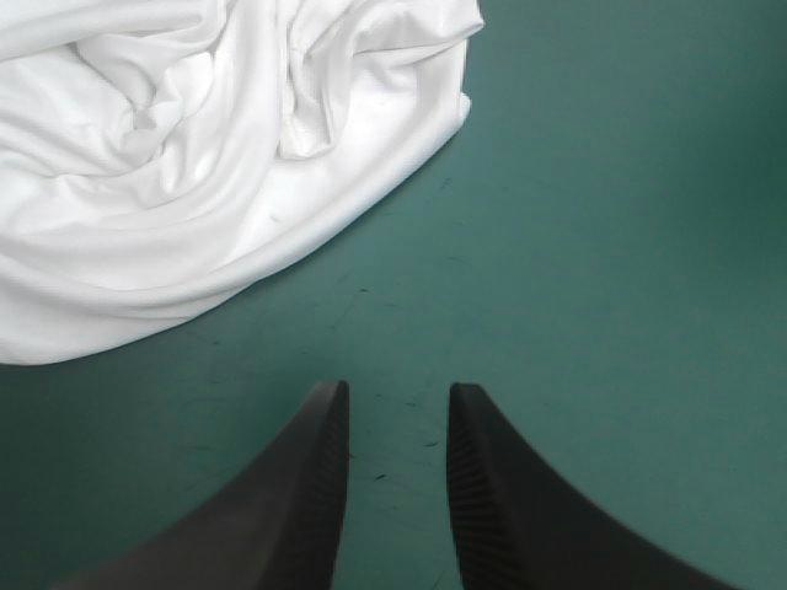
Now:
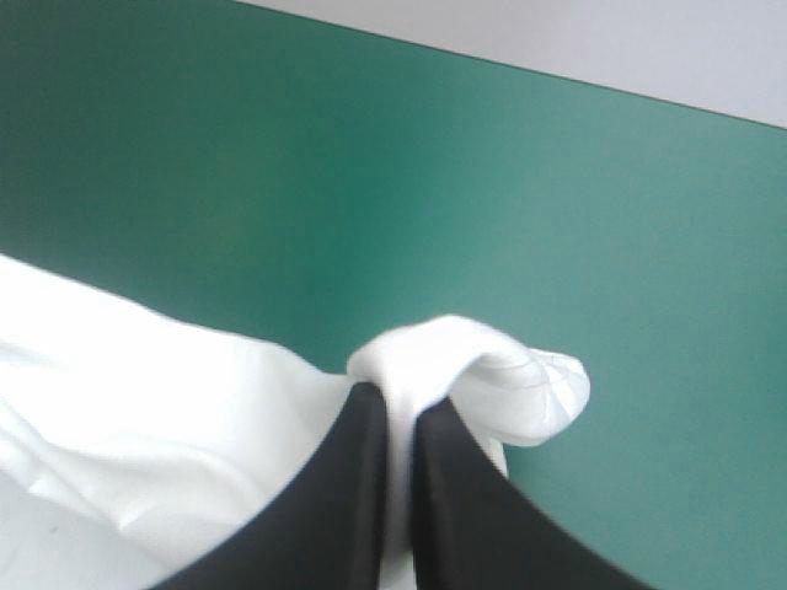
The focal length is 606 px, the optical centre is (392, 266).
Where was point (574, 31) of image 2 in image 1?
out of view
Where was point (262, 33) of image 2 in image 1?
out of view
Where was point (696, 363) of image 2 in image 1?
[698, 40]
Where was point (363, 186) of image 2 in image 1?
out of view
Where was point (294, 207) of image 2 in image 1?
out of view
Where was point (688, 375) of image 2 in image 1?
[688, 50]
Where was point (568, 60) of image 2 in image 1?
out of view
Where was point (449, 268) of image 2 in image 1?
out of view
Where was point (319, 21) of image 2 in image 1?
out of view
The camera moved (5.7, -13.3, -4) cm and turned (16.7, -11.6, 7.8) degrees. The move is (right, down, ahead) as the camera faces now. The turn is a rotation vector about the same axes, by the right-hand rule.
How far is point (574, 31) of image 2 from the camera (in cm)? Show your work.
Same point in image 1: out of view, so can't triangulate
Estimated depth ≈ 53.7 cm
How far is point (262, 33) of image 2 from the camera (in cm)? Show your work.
Same point in image 1: out of view, so can't triangulate
Estimated depth ≈ 62.6 cm
